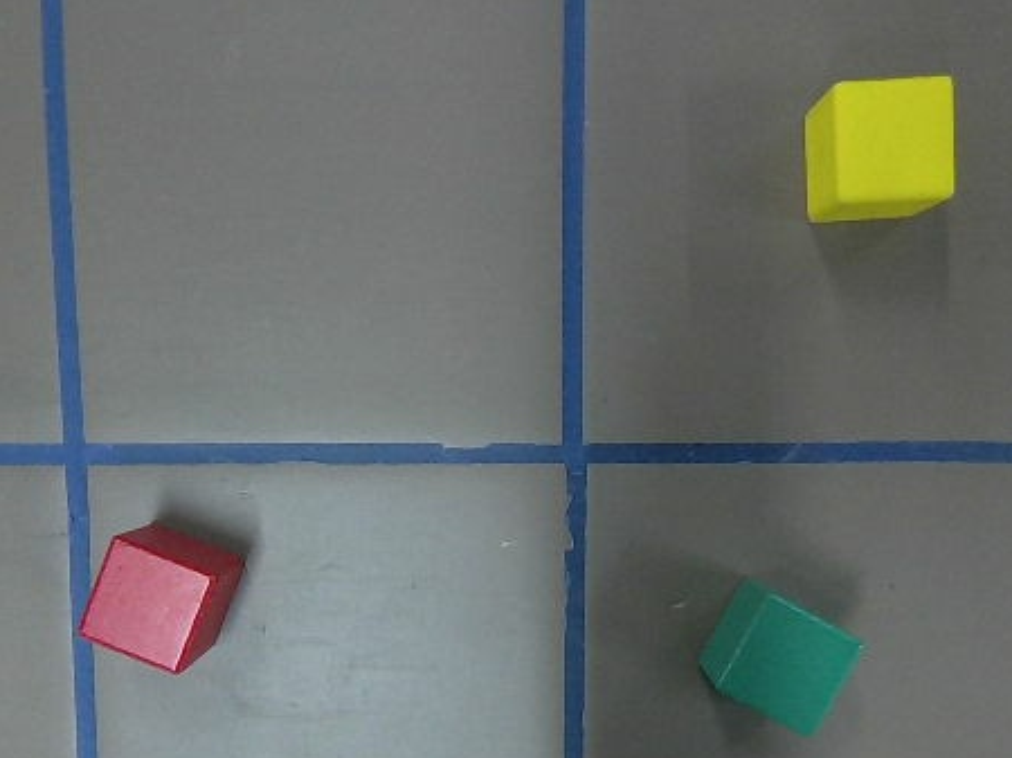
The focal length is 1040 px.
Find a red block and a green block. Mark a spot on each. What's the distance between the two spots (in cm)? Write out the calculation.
Red block: at (167, 585), depth ~ 45.8 cm
Green block: at (772, 657), depth ~ 45.8 cm
Gap across the image ~ 26.8 cm
Depth gap = 45.8 - 45.8 = 0.0 cm
Straight-line distance = sqrt(gap across the image**2 + depth gap**2) = sqrt(26.8**2 + 0.0**2) = 26.8 cm
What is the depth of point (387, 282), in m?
0.49
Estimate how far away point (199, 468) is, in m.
0.50
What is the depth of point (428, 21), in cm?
47.8
